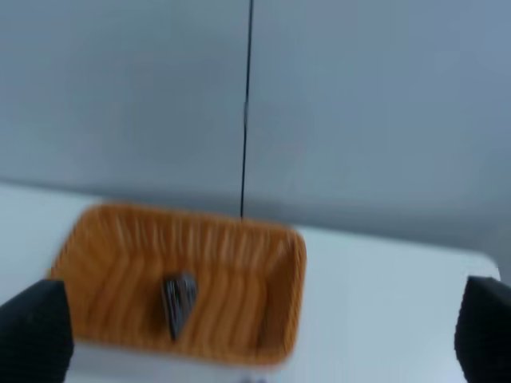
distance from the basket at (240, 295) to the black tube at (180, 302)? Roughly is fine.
12 centimeters
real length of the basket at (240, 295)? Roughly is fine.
29 centimeters
